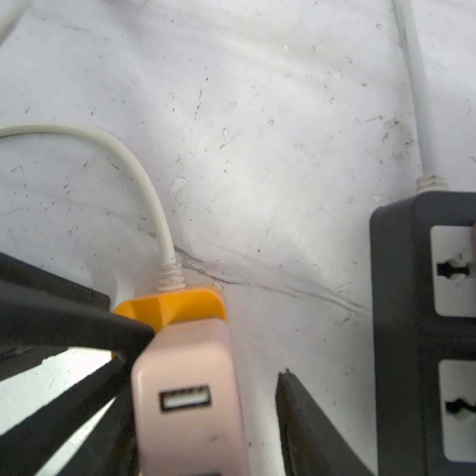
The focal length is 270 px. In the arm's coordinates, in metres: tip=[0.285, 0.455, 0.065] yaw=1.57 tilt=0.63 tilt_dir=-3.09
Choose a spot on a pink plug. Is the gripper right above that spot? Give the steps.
Pink plug: pixel (191, 397)
Going straight down, the gripper lands at: (205, 389)
Offset right in the image ≈ -0.002 m
Offset up in the image ≈ 0.008 m, ignoring height (the point only appears below the landing spot because of the viewpoint)
Image right, in the arm's axes = (cos(yaw), sin(yaw)) = (cos(1.57), sin(1.57)) = (0.001, 1.000)
Image up, in the arm's axes = (-sin(yaw), cos(yaw)) = (-1.000, 0.001)
Move = offset right × image right + offset up × image up = -0.002 × (0.001, 1.000) + 0.008 × (-1.000, 0.001) = (-0.008, -0.002) m
Target = tip + move = (0.285, 0.455) + (-0.008, -0.002) = (0.277, 0.453) m
Length of the move = √((-0.008)² + (-0.002)²) = 0.008 m
Lined up (within 0.02 m)? 0.008 < 0.02, so yes
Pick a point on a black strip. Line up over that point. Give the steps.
Black strip: pixel (404, 334)
Going straight down, the gripper lands at: (205, 389)
Offset right in the image ≈ 0.083 m
Offset up in the image ≈ 0.012 m
Image right, in the arm's axes = (cos(yaw), sin(yaw)) = (cos(1.57), sin(1.57)) = (0.001, 1.000)
Image up, in the arm's axes = (-sin(yaw), cos(yaw)) = (-1.000, 0.001)
Move = offset right × image right + offset up × image up = 0.083 × (0.001, 1.000) + 0.012 × (-1.000, 0.001) = (-0.012, 0.083) m
Target = tip + move = (0.285, 0.455) + (-0.012, 0.083) = (0.273, 0.538) m
Length of the move = √((-0.012)² + 0.083²) = 0.084 m
Already lined up (within 0.02 m)? 0.084 ≥ 0.02, so no
